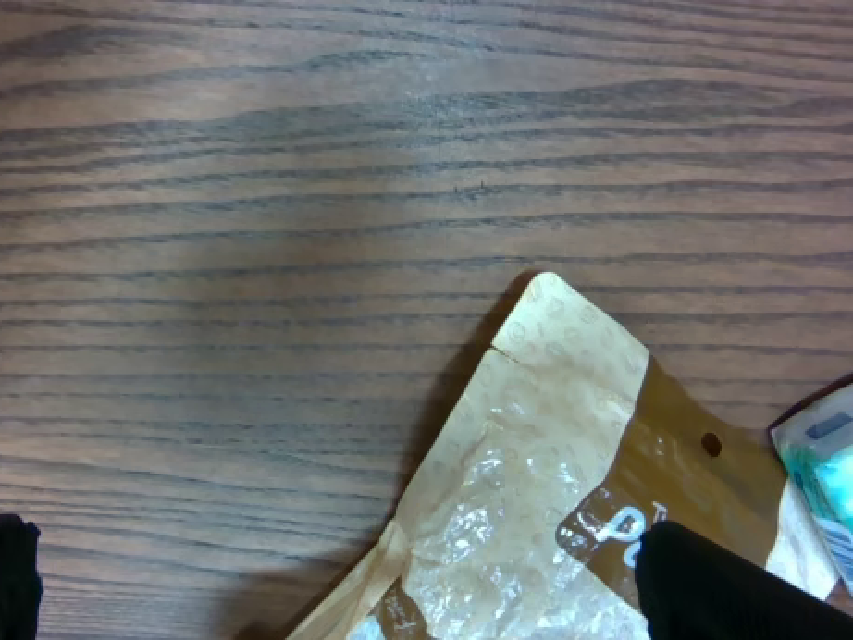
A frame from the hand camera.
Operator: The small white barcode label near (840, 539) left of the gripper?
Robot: Nope.
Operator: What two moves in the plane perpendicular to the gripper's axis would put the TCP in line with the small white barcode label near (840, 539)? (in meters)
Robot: The in-plane displacement from the gripper axis to the small white barcode label near (840, 539) amounts to 0.147 meters right and 0.061 meters down.
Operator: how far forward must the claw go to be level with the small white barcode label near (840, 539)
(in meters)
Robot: The small white barcode label near (840, 539) is 0.066 meters ahead.
